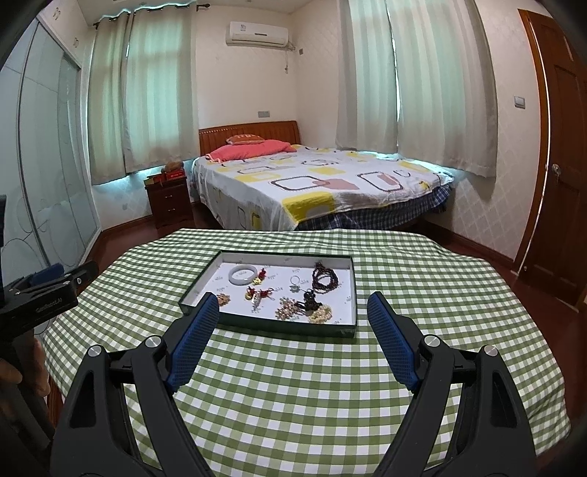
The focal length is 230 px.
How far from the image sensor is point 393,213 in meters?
1.120

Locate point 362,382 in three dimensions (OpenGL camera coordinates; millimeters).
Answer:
(100, -212, -266)

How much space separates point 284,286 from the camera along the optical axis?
0.479 m

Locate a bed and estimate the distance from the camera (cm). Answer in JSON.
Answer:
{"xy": [323, 184], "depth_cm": 100.6}

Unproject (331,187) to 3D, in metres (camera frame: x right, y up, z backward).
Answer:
(0.163, 0.207, -0.946)

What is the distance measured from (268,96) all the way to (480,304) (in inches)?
125.03

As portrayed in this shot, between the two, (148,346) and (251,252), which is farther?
(251,252)

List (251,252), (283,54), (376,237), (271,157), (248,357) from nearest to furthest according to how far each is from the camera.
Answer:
(248,357) → (251,252) → (376,237) → (271,157) → (283,54)

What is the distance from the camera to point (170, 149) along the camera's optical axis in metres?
2.163

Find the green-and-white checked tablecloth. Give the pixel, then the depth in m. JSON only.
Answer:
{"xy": [294, 404], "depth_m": 0.244}

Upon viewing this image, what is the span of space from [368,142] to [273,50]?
202.6 centimetres

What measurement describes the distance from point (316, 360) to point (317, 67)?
3.049 m

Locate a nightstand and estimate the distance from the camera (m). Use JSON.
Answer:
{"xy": [169, 202], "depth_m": 2.107}

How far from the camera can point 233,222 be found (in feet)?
4.298

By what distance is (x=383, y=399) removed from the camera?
0.233m

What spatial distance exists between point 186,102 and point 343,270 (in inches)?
101.16

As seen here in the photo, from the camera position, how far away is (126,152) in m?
1.831

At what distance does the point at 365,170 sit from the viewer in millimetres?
1336

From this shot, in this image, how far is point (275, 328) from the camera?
1.181 feet

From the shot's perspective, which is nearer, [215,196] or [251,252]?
[251,252]

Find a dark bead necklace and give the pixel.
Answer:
[325, 279]

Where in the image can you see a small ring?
(295, 281)

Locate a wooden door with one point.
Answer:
(561,184)
